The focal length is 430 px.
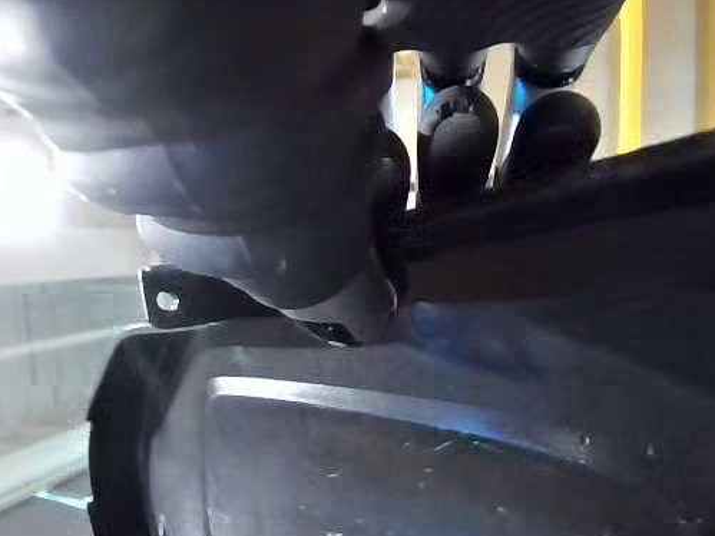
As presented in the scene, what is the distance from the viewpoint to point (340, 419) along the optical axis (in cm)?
12.9

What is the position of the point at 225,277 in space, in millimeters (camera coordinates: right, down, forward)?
(-23, 2, 78)

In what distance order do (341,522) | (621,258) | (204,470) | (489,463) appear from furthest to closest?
(204,470) → (341,522) → (489,463) → (621,258)

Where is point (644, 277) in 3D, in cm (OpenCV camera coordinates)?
(5.7, 0.2, 8.5)

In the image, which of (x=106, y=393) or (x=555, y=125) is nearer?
(x=555, y=125)

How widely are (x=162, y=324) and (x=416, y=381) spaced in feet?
0.254

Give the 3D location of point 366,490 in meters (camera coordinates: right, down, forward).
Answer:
(0.003, 0.066, 0.127)

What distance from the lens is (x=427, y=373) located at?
11.4 cm

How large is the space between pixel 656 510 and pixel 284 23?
0.119 m

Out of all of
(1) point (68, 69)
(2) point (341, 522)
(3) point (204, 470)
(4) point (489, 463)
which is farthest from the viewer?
(3) point (204, 470)

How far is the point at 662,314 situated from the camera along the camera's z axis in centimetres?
8.8

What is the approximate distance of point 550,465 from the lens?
0.102 meters

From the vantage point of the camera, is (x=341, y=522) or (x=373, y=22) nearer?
(x=373, y=22)

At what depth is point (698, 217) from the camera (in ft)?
0.249

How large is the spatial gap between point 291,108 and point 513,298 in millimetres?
68

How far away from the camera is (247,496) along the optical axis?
0.155 m

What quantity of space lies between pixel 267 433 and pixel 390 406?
0.162ft

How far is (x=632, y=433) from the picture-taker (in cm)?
9.5

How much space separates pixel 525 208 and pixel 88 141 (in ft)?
0.240

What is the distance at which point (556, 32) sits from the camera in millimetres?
74

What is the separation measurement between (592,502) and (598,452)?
0.040ft

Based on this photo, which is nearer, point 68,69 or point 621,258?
point 68,69

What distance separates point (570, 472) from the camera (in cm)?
10.0
